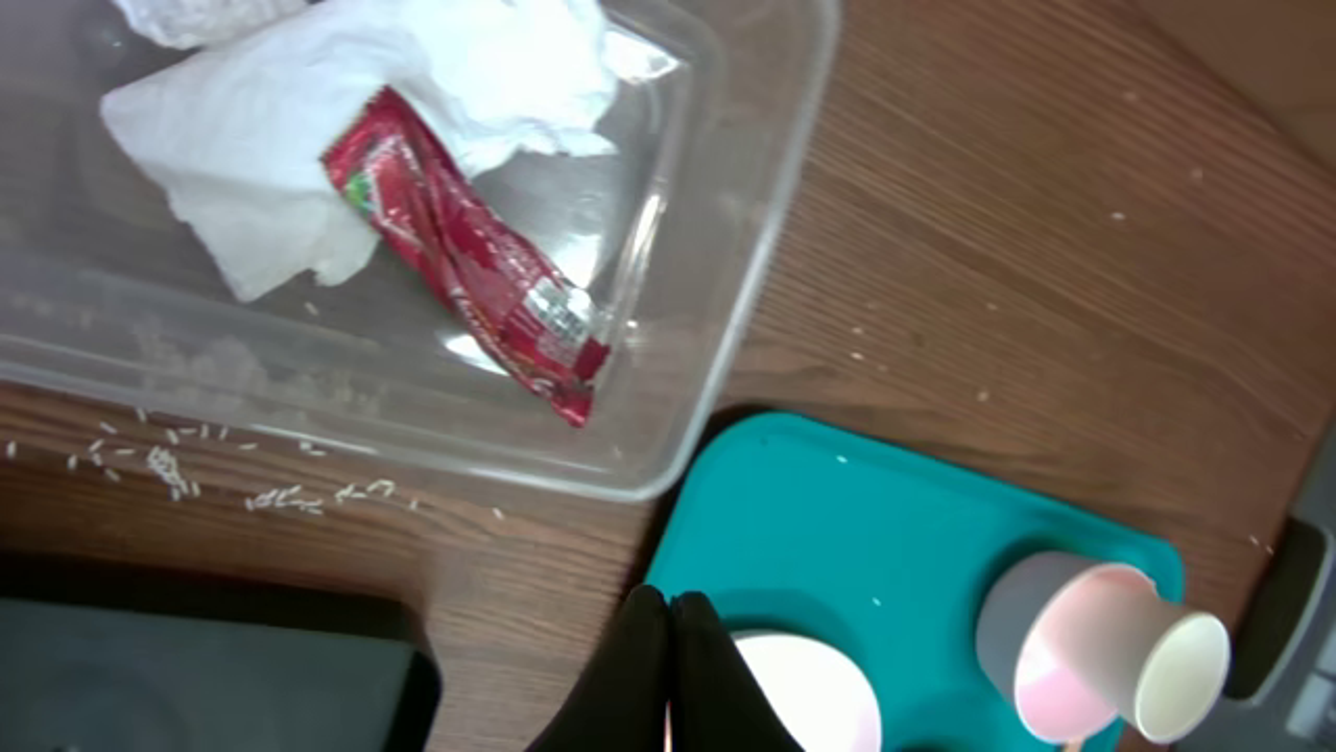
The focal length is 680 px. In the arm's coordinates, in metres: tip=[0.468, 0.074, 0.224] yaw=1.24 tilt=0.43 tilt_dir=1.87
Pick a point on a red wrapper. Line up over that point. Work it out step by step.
Red wrapper: at (531, 316)
Going straight down, the gripper lands at: (501, 368)
Error right in the picture ≈ 0.013 m
Error up in the picture ≈ 0.019 m
Picture right, in the arm's axes = (cos(yaw), sin(yaw)) = (cos(1.24), sin(1.24)) = (0.325, 0.946)
Picture up, in the arm's axes = (-sin(yaw), cos(yaw)) = (-0.946, 0.325)
Move = error right × picture right + error up × picture up = 0.013 × (0.325, 0.946) + 0.019 × (-0.946, 0.325) = (-0.014, 0.018) m
Goal = tip + move = (0.468, 0.074) + (-0.014, 0.018) = (0.454, 0.092) m
Distance to move = √((-0.014)² + 0.018²) = 0.023 m
Already lined up (within 0.02 m)? 0.023 ≥ 0.02, so no
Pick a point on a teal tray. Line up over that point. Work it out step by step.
Teal tray: at (846, 542)
Going straight down, the gripper lands at: (501, 368)
Error right in the picture ≈ 0.196 m
Error up in the picture ≈ -0.122 m
Picture right, in the arm's axes = (cos(yaw), sin(yaw)) = (cos(1.24), sin(1.24)) = (0.325, 0.946)
Picture up, in the arm's axes = (-sin(yaw), cos(yaw)) = (-0.946, 0.325)
Move = error right × picture right + error up × picture up = 0.196 × (0.325, 0.946) + (-0.122) × (-0.946, 0.325) = (0.179, 0.146) m
Goal = tip + move = (0.468, 0.074) + (0.179, 0.146) = (0.647, 0.220) m
Distance to move = √(0.179² + 0.146²) = 0.231 m
Already lined up (within 0.02 m)? 0.231 ≥ 0.02, so no
